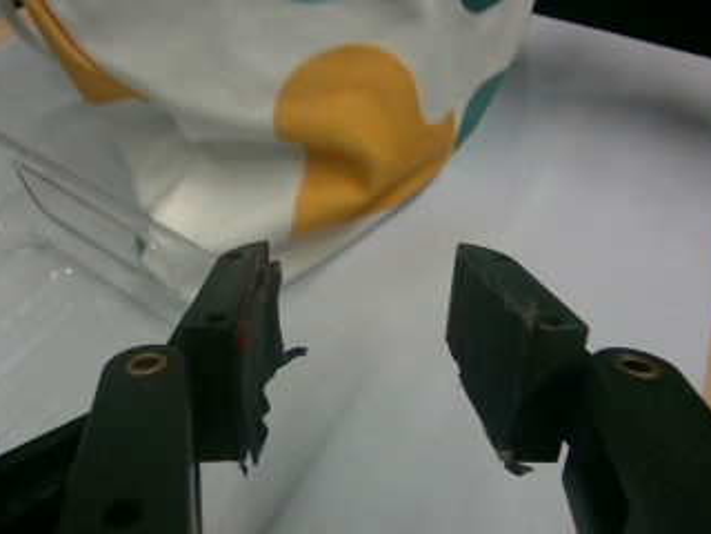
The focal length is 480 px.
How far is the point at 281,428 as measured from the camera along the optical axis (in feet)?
0.63

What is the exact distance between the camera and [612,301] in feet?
0.81

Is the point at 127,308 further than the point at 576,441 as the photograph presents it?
Yes

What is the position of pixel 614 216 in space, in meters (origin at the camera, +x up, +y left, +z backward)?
(0.028, -0.146, -0.284)

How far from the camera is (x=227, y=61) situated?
0.17m

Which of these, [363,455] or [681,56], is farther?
[681,56]

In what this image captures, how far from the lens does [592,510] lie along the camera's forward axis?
0.07m

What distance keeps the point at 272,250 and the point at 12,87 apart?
25.9 cm

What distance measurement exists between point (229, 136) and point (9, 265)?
0.14 meters

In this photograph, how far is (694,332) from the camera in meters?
0.24

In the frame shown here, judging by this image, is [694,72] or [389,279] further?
[694,72]

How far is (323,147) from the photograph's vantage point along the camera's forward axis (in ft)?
0.63

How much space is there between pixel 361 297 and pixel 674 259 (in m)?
0.17

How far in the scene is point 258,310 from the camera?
88 millimetres

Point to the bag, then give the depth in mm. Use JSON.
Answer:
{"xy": [369, 134], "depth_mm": 193}

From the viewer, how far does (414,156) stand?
8.91 inches

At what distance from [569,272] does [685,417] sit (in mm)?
204

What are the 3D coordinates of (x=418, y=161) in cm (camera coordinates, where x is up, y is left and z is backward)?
(5.0, -2.9, -23.2)
